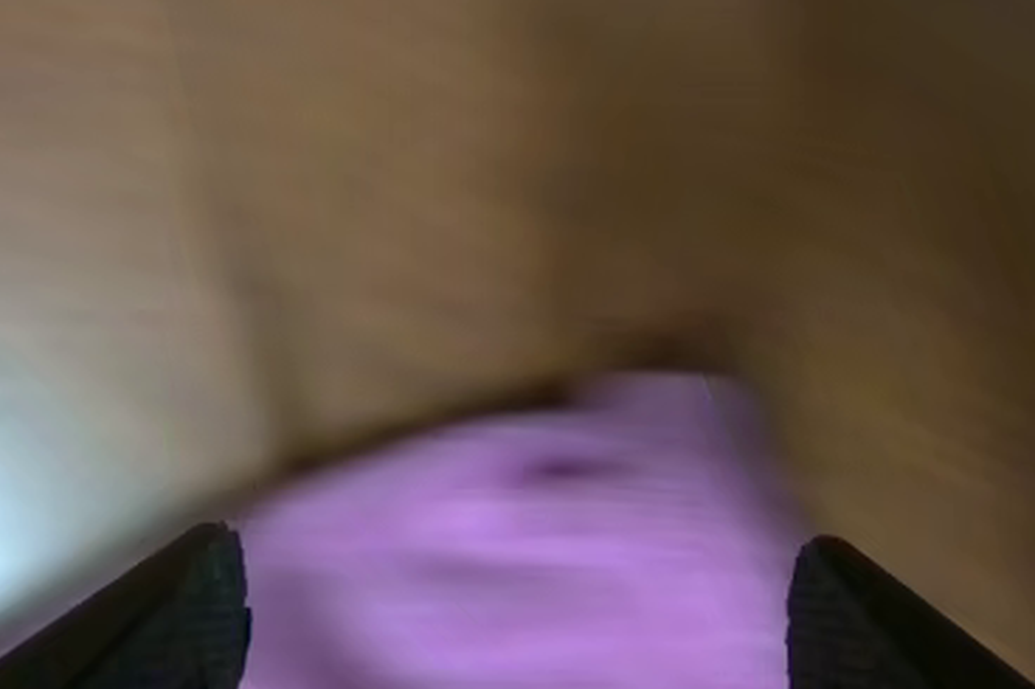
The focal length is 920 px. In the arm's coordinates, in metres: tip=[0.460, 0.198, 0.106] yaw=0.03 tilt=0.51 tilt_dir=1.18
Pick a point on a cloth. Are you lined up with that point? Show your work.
Cloth: at (518, 583)
Spot straight below the gripper: (402, 443)
Offset right in the picture: about 0.028 m
Offset up in the picture: about -0.034 m
Picture right, in the arm's axes = (cos(yaw), sin(yaw)) = (cos(0.03), sin(0.03)) = (1.000, 0.030)
Picture up, in the arm's axes = (-sin(yaw), cos(yaw)) = (-0.030, 1.000)
Move = offset right * picture right + offset up * picture up = 0.028 * (1.000, 0.030) + (-0.034) * (-0.030, 1.000) = (0.029, -0.033) m
New position = tip + move = (0.460, 0.198) + (0.029, -0.033) = (0.489, 0.165) m
Distance to move = sqrt(0.029^2 + (-0.033)^2) = 0.044 m
Lined up (within 0.02 m)? 0.044 >= 0.02, so no
